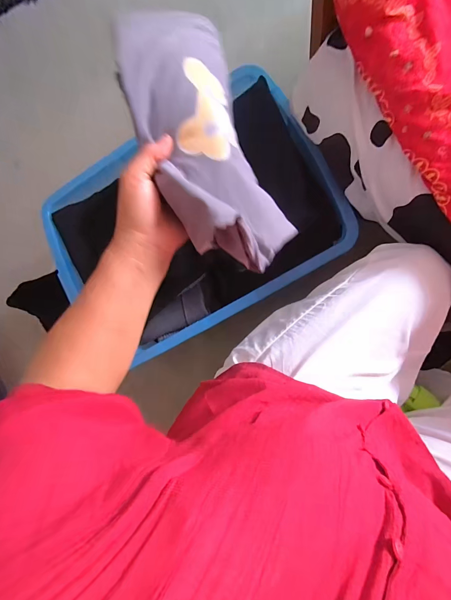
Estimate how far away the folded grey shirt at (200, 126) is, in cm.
31.3
